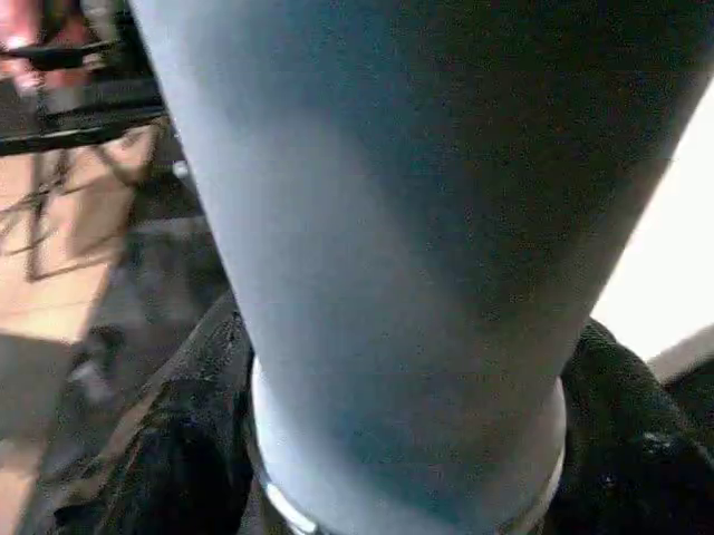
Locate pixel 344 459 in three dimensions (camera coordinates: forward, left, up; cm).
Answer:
(6.8, 0.2, -3.0)

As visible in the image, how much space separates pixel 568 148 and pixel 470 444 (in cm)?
4.5

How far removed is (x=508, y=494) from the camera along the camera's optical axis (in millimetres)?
71

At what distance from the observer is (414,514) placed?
0.071 metres

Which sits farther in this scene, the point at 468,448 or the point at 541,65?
the point at 468,448

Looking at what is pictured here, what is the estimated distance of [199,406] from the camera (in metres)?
0.066

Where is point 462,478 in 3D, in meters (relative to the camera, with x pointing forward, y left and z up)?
(0.069, -0.017, -0.033)

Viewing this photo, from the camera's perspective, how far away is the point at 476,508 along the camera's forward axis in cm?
7.1

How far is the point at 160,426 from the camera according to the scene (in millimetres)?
61

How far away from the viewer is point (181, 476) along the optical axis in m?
0.061

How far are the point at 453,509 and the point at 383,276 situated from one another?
0.047 metres

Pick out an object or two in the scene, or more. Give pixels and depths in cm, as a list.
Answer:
- leg [402,244]: 4.5 cm

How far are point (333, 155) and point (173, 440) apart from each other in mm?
47

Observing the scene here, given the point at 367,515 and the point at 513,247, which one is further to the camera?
the point at 367,515

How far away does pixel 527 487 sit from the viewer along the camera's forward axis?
0.070m

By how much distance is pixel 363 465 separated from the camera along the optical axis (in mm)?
68
